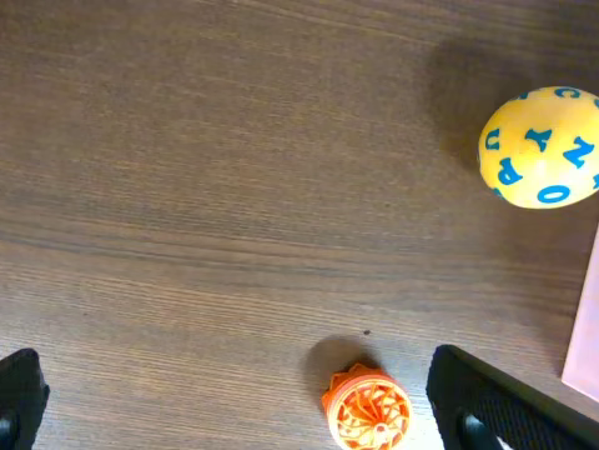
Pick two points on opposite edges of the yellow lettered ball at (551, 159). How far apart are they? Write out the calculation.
Physical span ~ 6.4 cm
Endpoints: (544, 87), (557, 206)
Span in pixels = sqrt((557 - 544)**2 + (206 - 87)**2) = 120 px
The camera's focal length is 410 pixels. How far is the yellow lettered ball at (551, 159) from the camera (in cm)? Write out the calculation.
Depth = focal length * physical span / span in pixels = 410 * 6.4 / 120 = 21.9 cm
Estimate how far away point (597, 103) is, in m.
0.202
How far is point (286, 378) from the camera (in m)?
0.266
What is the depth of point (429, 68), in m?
0.256
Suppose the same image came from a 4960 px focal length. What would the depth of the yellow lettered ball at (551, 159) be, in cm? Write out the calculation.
Depth = focal length * physical span / span in pixels = 4960 * 6.4 / 120 = 264.5 cm
